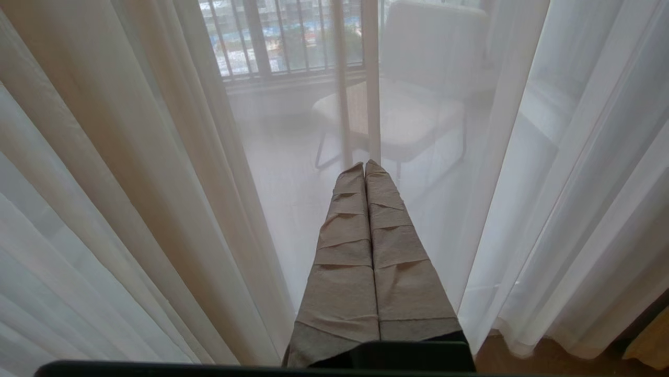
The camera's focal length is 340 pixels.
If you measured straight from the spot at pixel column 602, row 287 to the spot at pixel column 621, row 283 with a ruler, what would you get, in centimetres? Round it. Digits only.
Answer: 4
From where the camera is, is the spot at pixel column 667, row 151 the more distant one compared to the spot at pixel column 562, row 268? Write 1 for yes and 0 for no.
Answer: 0
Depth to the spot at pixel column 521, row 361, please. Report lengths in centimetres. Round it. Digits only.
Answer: 111
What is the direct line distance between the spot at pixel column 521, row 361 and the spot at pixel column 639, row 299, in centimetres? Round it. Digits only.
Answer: 39
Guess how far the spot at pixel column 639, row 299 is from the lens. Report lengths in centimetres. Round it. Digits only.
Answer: 94
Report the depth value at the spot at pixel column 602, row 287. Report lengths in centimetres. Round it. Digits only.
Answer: 94
